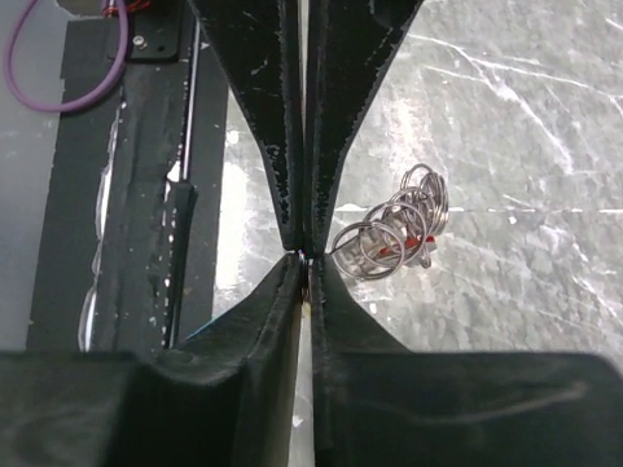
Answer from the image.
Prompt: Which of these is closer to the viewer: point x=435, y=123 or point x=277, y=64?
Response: Point x=277, y=64

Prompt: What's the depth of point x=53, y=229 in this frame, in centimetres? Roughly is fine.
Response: About 45 centimetres

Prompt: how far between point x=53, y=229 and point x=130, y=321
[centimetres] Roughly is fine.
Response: About 11 centimetres

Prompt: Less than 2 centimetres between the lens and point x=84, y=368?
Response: No

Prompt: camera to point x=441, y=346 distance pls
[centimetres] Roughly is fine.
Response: About 41 centimetres

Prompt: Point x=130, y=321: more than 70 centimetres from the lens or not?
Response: No

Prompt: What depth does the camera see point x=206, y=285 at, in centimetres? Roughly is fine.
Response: About 44 centimetres

